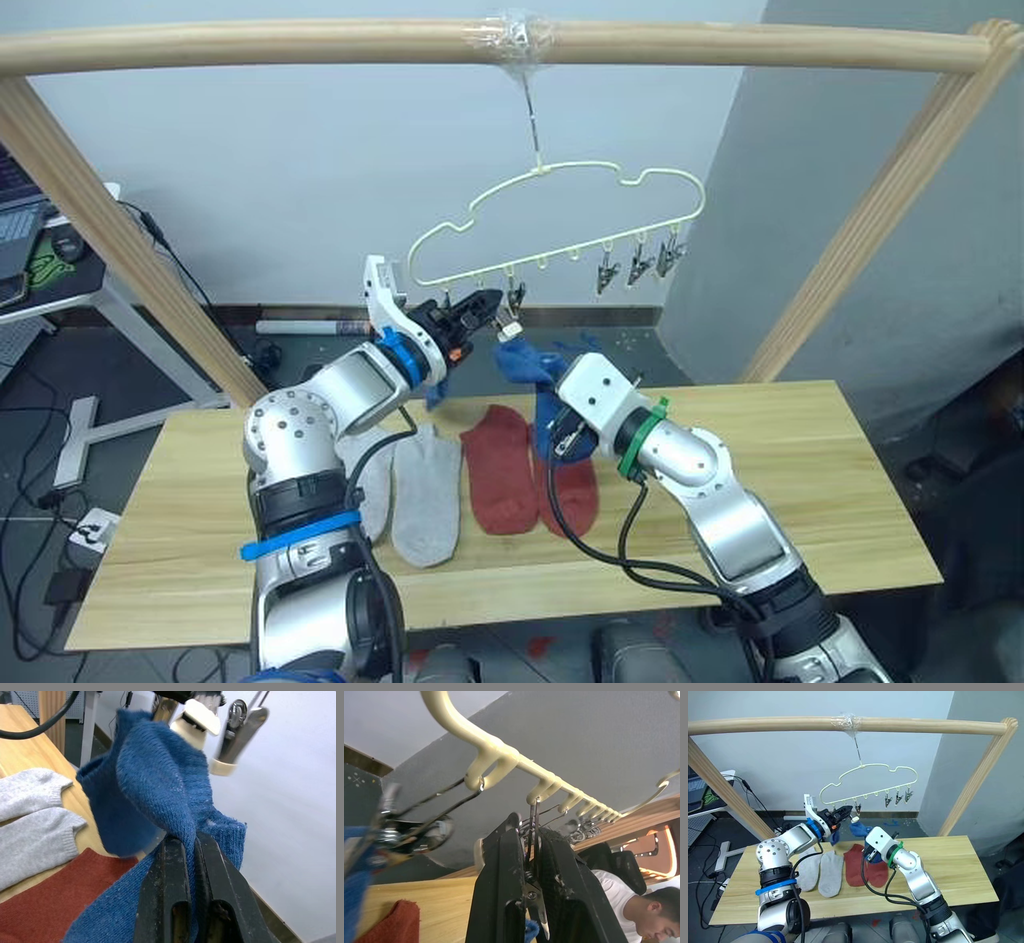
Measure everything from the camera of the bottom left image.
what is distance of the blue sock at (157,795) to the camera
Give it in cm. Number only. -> 9.5
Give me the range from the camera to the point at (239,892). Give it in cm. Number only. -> 6.2
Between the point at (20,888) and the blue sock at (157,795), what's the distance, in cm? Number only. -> 20.8
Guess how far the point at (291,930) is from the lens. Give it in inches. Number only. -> 38.6
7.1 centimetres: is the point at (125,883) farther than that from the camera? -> Yes
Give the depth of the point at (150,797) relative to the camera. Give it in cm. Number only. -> 9.4
